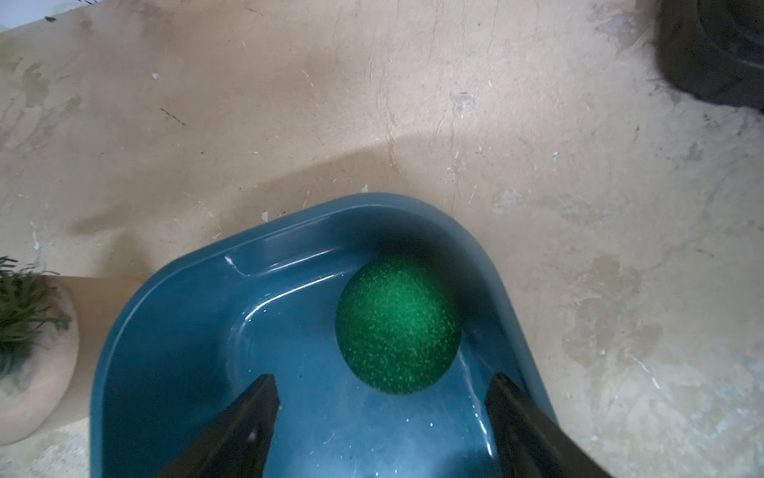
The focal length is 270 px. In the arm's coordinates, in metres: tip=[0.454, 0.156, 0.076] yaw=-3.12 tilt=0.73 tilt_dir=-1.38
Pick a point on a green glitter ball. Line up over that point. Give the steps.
Green glitter ball: at (399, 324)
Where the gripper would land: (387, 381)
Gap right in the picture ~ 0.005 m
Gap up in the picture ~ 0.021 m
Picture right, in the arm's axes = (cos(yaw), sin(yaw)) = (cos(-3.12), sin(-3.12)) = (-1.000, -0.022)
Picture up, in the arm's axes = (-sin(yaw), cos(yaw)) = (0.022, -1.000)
Move = gap right * picture right + gap up * picture up = 0.005 * (-1.000, -0.022) + 0.021 * (0.022, -1.000) = (-0.005, -0.021) m
New position = tip + move = (0.454, 0.156) + (-0.005, -0.021) = (0.449, 0.135) m
Distance to move = sqrt((-0.005)**2 + (-0.021)**2) = 0.022 m
Lined up before the move (within 0.02 m)? 0.022 >= 0.02, so no
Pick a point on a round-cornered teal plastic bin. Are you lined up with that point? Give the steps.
Round-cornered teal plastic bin: at (229, 317)
Where the gripper would land: (387, 381)
Gap right in the picture ~ -0.098 m
Gap up in the picture ~ 0.022 m
Picture right, in the arm's axes = (cos(yaw), sin(yaw)) = (cos(-3.12), sin(-3.12)) = (-1.000, -0.022)
Picture up, in the arm's axes = (-sin(yaw), cos(yaw)) = (0.022, -1.000)
Move = gap right * picture right + gap up * picture up = -0.098 * (-1.000, -0.022) + 0.022 * (0.022, -1.000) = (0.098, -0.020) m
New position = tip + move = (0.454, 0.156) + (0.098, -0.020) = (0.552, 0.136) m
Distance to move = sqrt(0.098**2 + (-0.020)**2) = 0.100 m
Lined up (within 0.02 m)? 0.100 >= 0.02, so no
